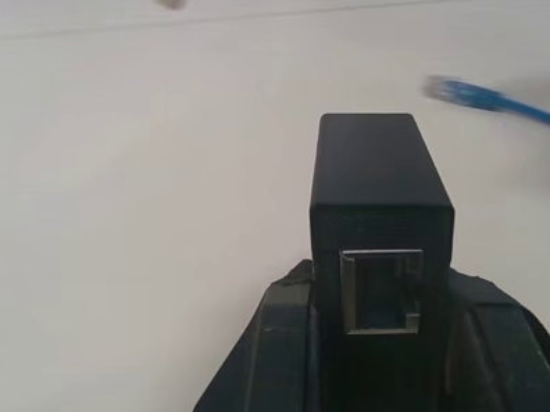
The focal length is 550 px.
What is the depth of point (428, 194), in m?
0.078
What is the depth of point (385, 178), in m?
0.083
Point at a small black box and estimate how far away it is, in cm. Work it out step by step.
Location: (381, 262)
Endpoints: (315, 304), (447, 304)
Size in pixels = 447 - 315 = 132 px
True size: about 1.9 cm
Distance from the camera = focal length * true size / size in pixels = 550 * 1.9 / 132 = 7.9 cm
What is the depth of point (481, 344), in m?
0.071
